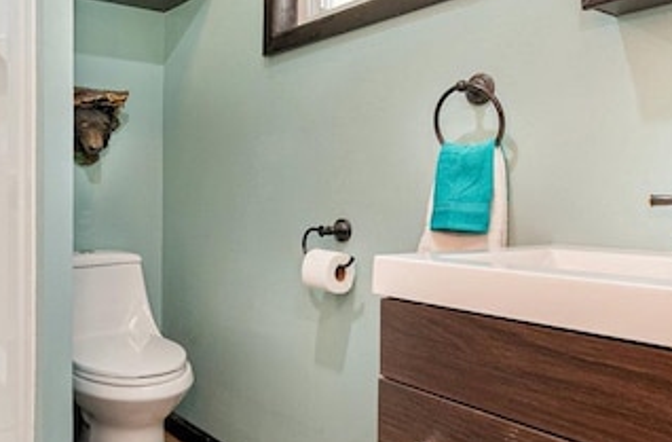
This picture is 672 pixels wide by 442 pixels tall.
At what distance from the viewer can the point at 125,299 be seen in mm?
2165

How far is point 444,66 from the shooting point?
4.86ft

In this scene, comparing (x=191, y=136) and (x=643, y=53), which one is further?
(x=191, y=136)

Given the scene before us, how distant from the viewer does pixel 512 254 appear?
43.7 inches

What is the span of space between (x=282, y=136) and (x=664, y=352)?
54.3 inches

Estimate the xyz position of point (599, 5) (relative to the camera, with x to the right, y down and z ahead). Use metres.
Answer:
(0.46, -0.39, 1.16)

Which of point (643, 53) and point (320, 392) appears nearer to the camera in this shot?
point (643, 53)

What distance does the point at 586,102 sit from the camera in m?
1.25

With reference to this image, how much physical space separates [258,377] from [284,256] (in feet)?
1.41

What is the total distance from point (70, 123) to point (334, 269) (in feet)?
2.52

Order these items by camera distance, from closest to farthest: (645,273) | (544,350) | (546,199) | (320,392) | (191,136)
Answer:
(544,350) → (645,273) → (546,199) → (320,392) → (191,136)

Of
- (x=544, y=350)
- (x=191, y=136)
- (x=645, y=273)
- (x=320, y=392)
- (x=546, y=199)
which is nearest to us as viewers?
(x=544, y=350)

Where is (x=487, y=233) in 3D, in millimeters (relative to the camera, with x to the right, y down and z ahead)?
(306, 25, 1337)

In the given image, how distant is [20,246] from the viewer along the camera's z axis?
1462 millimetres

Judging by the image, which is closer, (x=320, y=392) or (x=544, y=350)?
(x=544, y=350)

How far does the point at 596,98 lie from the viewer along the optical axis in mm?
1237

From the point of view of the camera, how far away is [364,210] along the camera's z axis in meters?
1.67

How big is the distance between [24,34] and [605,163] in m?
1.33

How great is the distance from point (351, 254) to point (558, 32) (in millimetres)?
739

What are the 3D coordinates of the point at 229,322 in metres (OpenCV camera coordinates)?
(-0.39, 0.36, 2.15)

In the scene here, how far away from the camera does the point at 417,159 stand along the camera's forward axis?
1.54m

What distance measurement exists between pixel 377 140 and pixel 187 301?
1.15m

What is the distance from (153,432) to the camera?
1.88m
